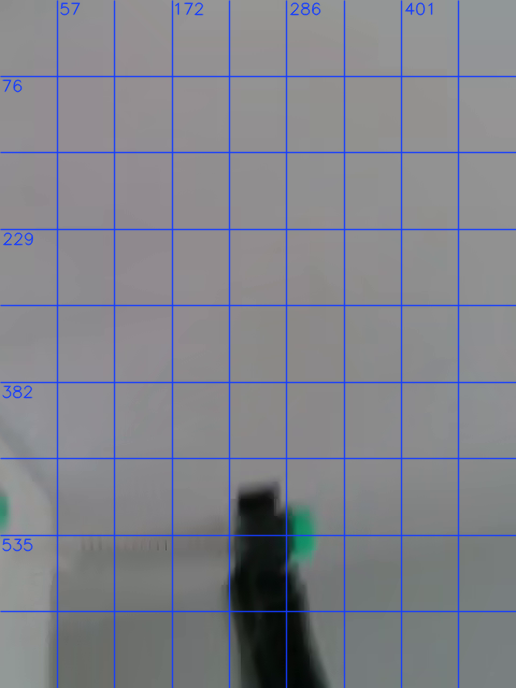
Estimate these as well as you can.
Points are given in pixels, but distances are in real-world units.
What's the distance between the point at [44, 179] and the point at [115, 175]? About 0.049 meters.
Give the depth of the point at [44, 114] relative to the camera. Somewhere near 0.433 meters.
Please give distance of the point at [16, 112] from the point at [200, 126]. The distance is about 0.120 meters.
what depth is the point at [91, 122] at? Somewhere near 0.442 meters.
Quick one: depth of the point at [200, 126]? Estimated at 0.455 meters.
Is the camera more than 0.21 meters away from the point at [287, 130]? Yes
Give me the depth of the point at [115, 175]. I'd estimate 0.470 meters.
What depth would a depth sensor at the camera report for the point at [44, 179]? 0.465 meters from the camera.
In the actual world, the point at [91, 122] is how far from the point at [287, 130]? Close to 0.135 meters.
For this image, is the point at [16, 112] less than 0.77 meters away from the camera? Yes
